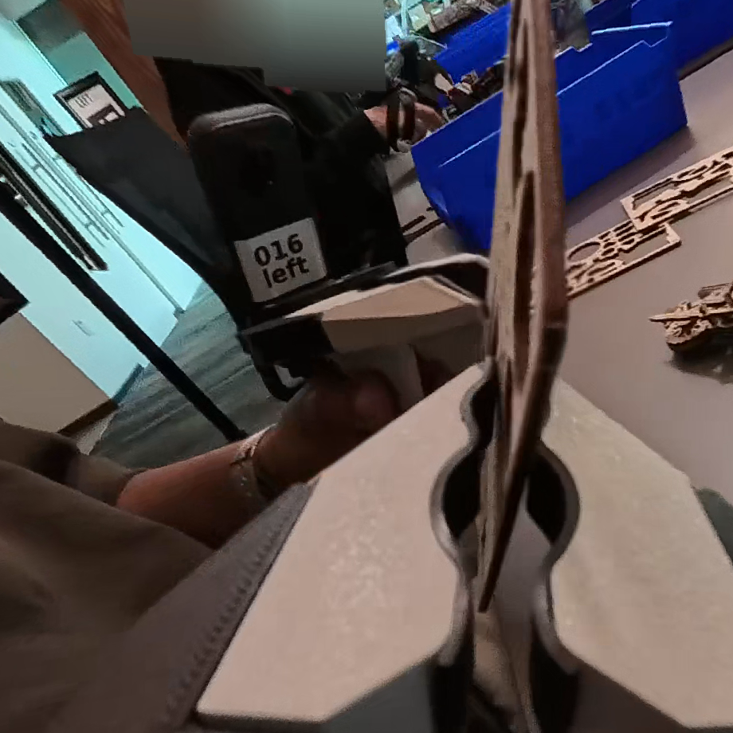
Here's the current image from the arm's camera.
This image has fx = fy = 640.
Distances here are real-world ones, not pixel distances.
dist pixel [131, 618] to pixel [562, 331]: 33.3 centimetres
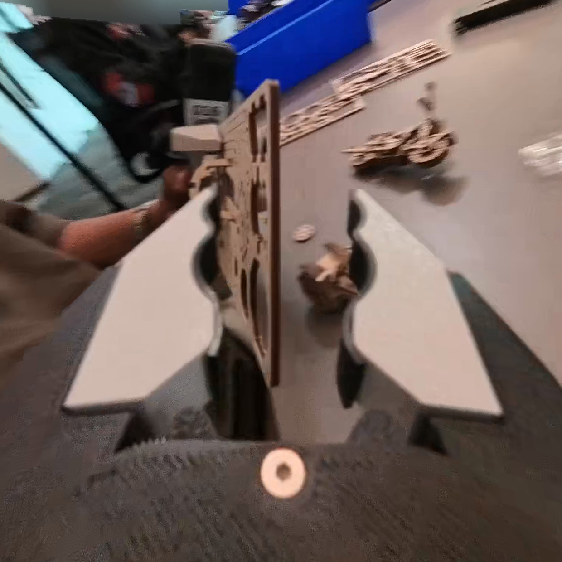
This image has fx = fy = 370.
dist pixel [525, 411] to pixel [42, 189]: 469.1 centimetres
